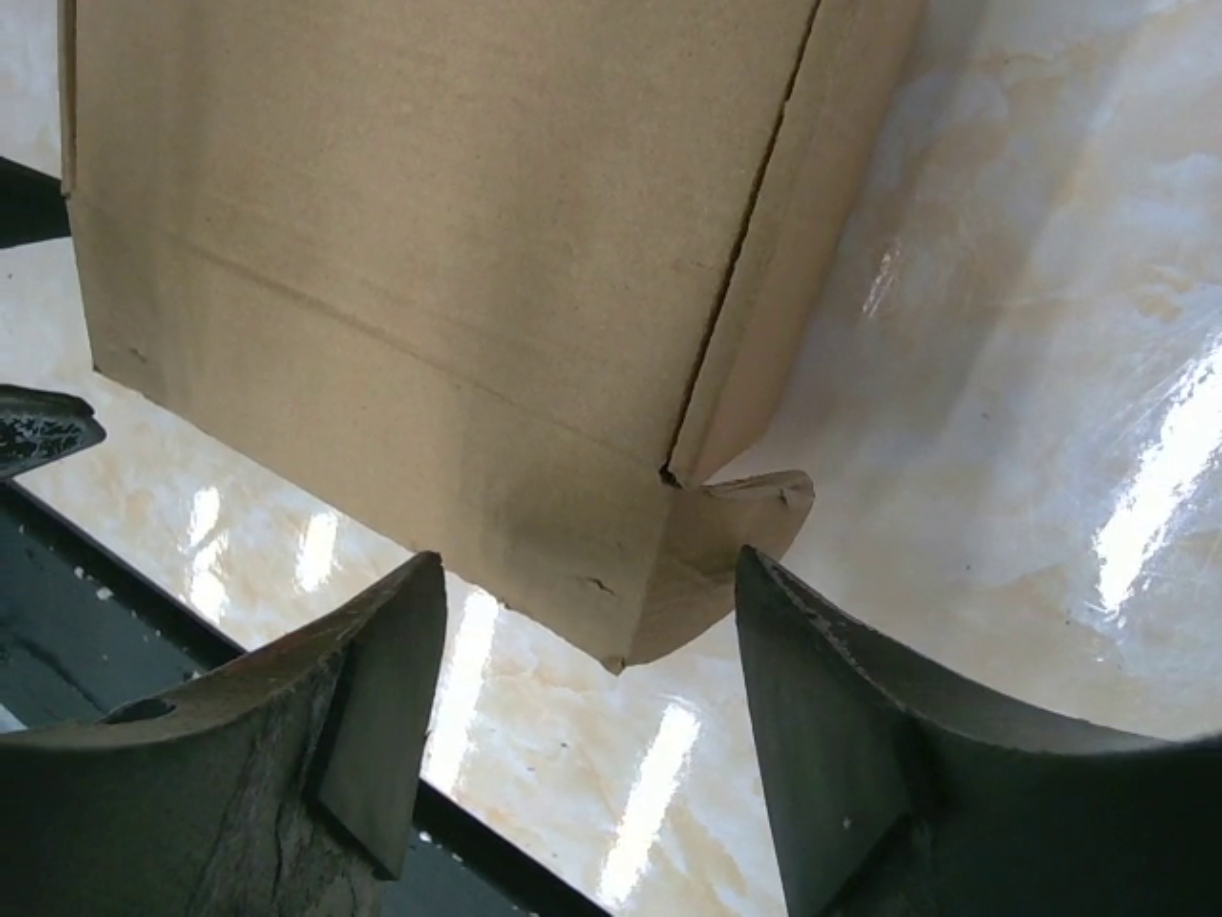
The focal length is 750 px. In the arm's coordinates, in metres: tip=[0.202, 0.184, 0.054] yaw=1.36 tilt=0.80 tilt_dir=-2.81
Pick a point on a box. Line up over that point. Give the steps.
Box: pixel (478, 262)
Spot straight below the gripper: (592, 566)
Gap right in the picture ≈ -0.018 m
Gap up in the picture ≈ 0.059 m
Picture right, in the arm's axes = (cos(yaw), sin(yaw)) = (cos(1.36), sin(1.36)) = (0.209, 0.978)
Picture up, in the arm's axes = (-sin(yaw), cos(yaw)) = (-0.978, 0.209)
Move = gap right × picture right + gap up × picture up = -0.018 × (0.209, 0.978) + 0.059 × (-0.978, 0.209) = (-0.061, -0.005) m
New position = tip + move = (0.202, 0.184) + (-0.061, -0.005) = (0.141, 0.179) m
Distance to move = √((-0.061)² + (-0.005)²) = 0.061 m
Lined up already (within 0.02 m)? 0.061 ≥ 0.02, so no
